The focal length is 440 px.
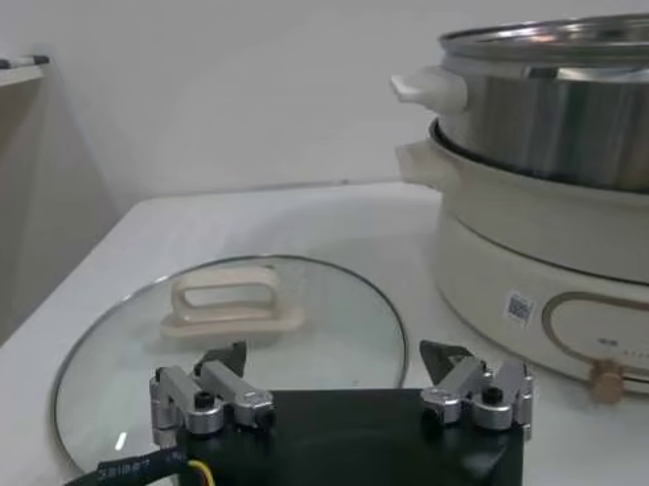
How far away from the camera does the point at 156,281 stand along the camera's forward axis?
48.1 cm

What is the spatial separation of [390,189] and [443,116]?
32.8cm

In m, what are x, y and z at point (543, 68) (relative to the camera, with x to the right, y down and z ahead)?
(0.120, -0.096, 0.244)

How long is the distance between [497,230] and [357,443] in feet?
0.694

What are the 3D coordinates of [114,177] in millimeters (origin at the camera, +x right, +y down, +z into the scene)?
(-340, -105, 691)

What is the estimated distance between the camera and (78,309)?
44.1cm

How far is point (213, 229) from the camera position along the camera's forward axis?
0.589m

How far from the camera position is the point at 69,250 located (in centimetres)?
74.9

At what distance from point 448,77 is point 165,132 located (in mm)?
484

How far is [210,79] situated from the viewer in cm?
62.5

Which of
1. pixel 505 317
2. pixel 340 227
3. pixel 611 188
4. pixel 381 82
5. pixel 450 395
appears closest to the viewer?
pixel 450 395

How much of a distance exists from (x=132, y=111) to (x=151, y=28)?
0.121 metres

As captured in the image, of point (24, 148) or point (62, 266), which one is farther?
point (62, 266)

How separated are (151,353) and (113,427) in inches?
3.07

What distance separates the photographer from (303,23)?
592mm

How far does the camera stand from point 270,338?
377 mm

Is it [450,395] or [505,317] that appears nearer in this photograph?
[450,395]

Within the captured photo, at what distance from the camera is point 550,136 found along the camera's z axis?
0.829ft

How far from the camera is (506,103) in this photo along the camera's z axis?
0.269 meters

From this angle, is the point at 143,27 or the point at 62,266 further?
the point at 62,266

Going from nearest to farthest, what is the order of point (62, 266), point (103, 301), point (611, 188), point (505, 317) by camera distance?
point (611, 188), point (505, 317), point (103, 301), point (62, 266)

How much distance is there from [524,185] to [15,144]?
72.8 centimetres

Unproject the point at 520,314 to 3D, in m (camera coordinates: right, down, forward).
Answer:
(0.136, 0.050, 0.308)
